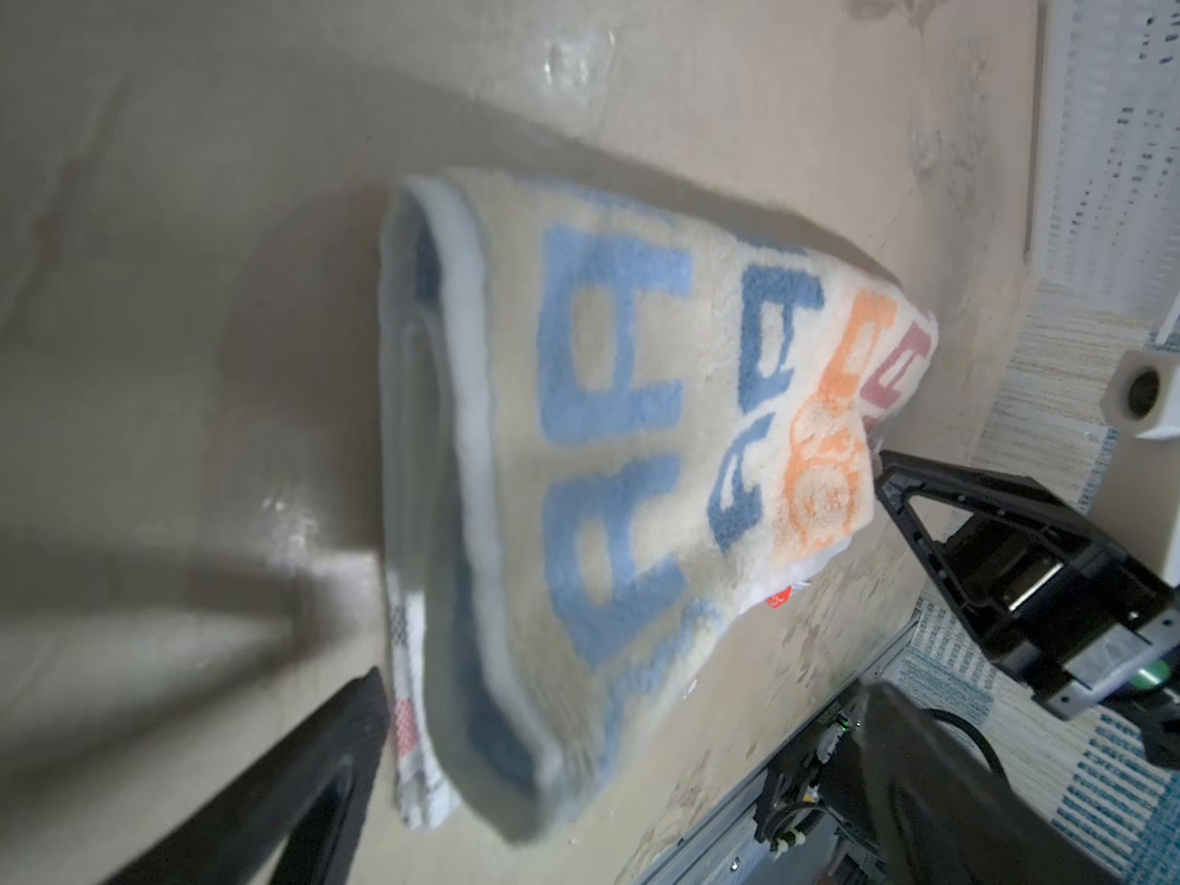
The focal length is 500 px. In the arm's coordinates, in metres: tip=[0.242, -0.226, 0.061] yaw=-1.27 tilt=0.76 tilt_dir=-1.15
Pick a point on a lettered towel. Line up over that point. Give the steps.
Lettered towel: pixel (641, 376)
Where the gripper would land: (621, 715)
Error right in the image ≈ 0.025 m
Error up in the image ≈ 0.054 m
Image right, in the arm's axes = (cos(yaw), sin(yaw)) = (cos(-1.27), sin(-1.27)) = (0.296, -0.955)
Image up, in the arm's axes = (-sin(yaw), cos(yaw)) = (0.955, 0.296)
Move = error right * image right + error up * image up = 0.025 * (0.296, -0.955) + 0.054 * (0.955, 0.296) = (0.059, -0.008) m
Target = tip + move = (0.242, -0.226) + (0.059, -0.008) = (0.301, -0.234) m
Distance to move = sqrt(0.059^2 + (-0.008)^2) = 0.060 m
Lined up before moving (within 0.02 m)? 0.060 >= 0.02, so no
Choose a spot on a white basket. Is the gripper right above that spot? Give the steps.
White basket: pixel (1167, 78)
Where the gripper would land: (621, 715)
Error right in the image ≈ 0.371 m
Error up in the image ≈ 0.146 m
Image right, in the arm's axes = (cos(yaw), sin(yaw)) = (cos(-1.27), sin(-1.27)) = (0.296, -0.955)
Image up, in the arm's axes = (-sin(yaw), cos(yaw)) = (0.955, 0.296)
Move = error right * image right + error up * image up = 0.371 * (0.296, -0.955) + 0.146 * (0.955, 0.296) = (0.249, -0.311) m
Target = tip + move = (0.242, -0.226) + (0.249, -0.311) = (0.491, -0.537) m
Distance to move = sqrt(0.249^2 + (-0.311)^2) = 0.398 m
Lined up (within 0.02 m)? 0.398 >= 0.02, so no
